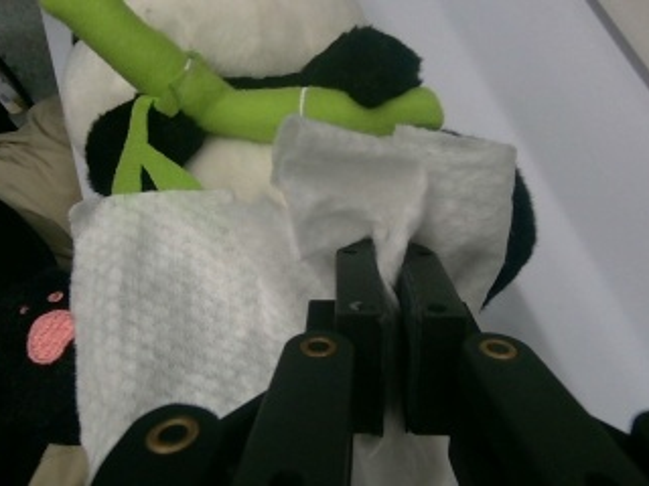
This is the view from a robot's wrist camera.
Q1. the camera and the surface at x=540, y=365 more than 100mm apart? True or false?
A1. false

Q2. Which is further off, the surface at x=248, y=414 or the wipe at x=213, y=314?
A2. wipe at x=213, y=314

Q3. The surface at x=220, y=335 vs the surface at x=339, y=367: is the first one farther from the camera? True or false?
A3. true

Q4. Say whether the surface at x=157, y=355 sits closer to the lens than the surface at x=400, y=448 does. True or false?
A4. false

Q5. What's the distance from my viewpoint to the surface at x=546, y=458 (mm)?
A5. 47

